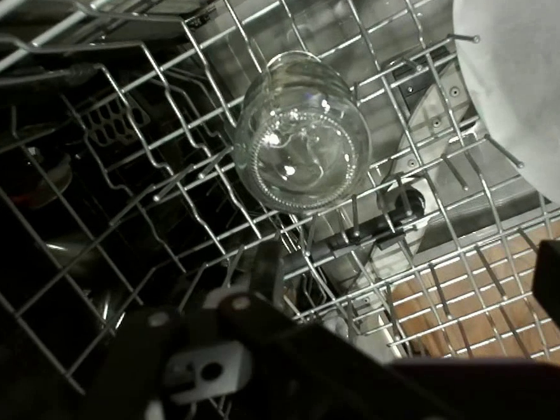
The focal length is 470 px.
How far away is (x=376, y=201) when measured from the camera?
43.6 cm

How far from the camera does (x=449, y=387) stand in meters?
0.09

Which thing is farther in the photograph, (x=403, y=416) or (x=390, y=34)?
(x=390, y=34)

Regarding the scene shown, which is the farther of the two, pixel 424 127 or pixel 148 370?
pixel 424 127

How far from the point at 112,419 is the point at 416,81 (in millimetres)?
381

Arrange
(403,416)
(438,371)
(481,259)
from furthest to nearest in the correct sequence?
1. (481,259)
2. (438,371)
3. (403,416)

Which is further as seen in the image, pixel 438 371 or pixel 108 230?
pixel 108 230

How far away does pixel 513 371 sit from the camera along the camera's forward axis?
0.09 meters

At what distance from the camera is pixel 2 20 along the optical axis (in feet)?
0.78

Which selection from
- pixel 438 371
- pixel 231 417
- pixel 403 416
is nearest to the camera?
pixel 403 416

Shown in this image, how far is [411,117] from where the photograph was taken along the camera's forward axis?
0.42 m

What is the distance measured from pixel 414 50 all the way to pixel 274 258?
30.2 cm

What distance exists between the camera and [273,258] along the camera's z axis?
142mm

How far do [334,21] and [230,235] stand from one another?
221 millimetres

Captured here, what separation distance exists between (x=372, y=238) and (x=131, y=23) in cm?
25.8

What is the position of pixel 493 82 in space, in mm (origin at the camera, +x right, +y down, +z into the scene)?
(167, -100, 352)

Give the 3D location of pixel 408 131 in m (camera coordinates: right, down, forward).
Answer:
(0.113, -0.069, 0.402)

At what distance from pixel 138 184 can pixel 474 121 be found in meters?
0.31

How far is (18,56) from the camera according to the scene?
274 millimetres

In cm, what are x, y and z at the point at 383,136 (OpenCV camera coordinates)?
(9.5, -6.8, 42.1)

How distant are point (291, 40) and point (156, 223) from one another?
21.7 cm

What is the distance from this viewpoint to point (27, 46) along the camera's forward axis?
268mm

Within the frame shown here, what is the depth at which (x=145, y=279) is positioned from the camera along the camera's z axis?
466 millimetres
